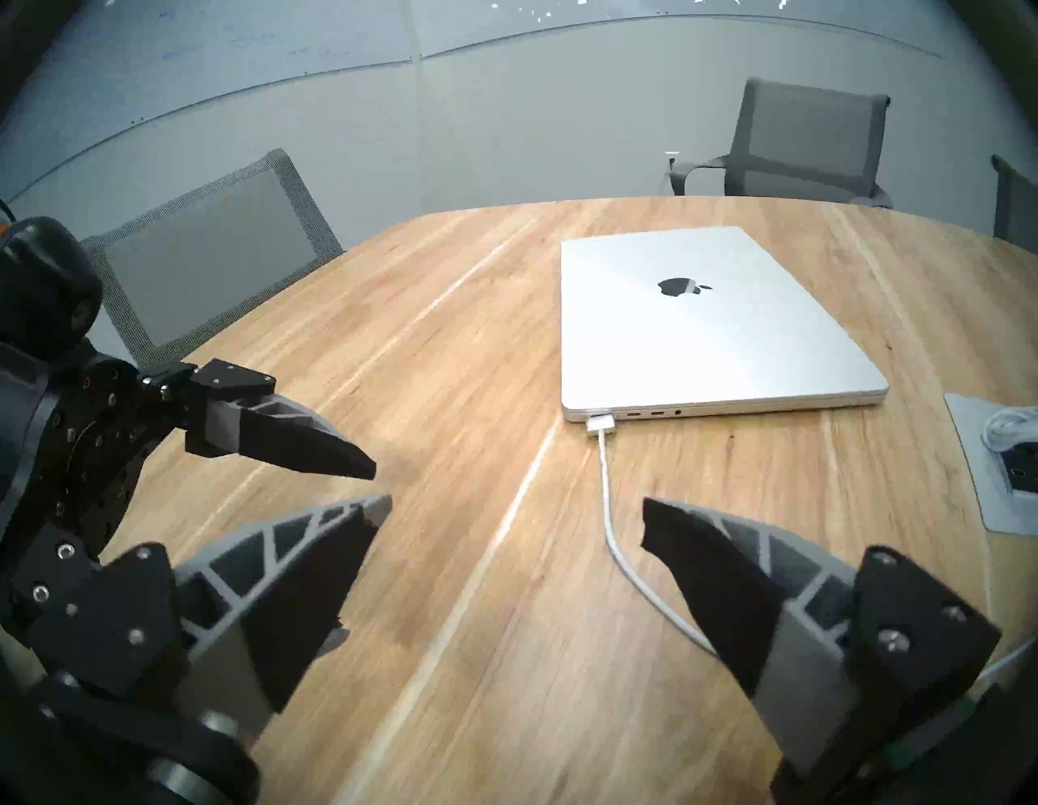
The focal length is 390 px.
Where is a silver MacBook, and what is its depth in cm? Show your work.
Position in the image: (683, 322)
Opposite edges: (561, 330), (827, 314)
Size in pixels = √((827 - 561)² + (330 - 314)²) = 266 px
Physical size ≈ 21.6 cm
Depth = focal length × physical size / size in pixels = 390 × 21.6 / 266 = 31.7 cm
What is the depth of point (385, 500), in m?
0.109
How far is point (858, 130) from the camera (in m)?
0.809
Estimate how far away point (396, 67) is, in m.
2.022
